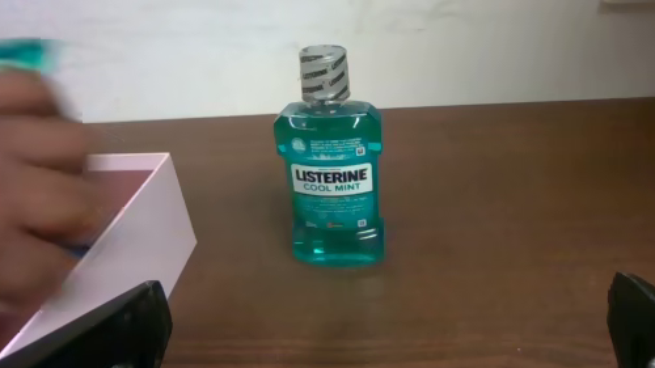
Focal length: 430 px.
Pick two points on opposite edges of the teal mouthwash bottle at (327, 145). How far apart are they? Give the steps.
True span ≈ 17.5 cm
Edge pixels: (325, 45), (331, 265)
Span in pixels = √((331 − 325)² + (265 − 45)²) = 220 px
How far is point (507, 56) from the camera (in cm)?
60.9
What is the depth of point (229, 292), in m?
0.329
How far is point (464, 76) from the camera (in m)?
0.622
